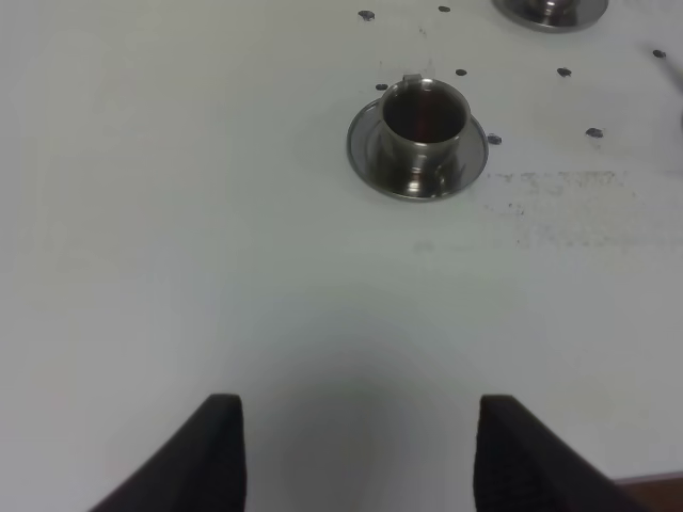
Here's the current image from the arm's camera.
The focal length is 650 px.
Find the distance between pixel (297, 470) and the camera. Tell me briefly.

Around 0.284 m.

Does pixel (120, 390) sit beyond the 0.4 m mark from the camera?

No.

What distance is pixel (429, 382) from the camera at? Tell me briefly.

Approximately 0.311 m.

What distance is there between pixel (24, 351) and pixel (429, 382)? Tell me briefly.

Estimated: 0.194 m.

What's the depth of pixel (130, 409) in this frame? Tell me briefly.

Close to 0.298 m.

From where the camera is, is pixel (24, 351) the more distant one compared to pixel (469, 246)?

No.

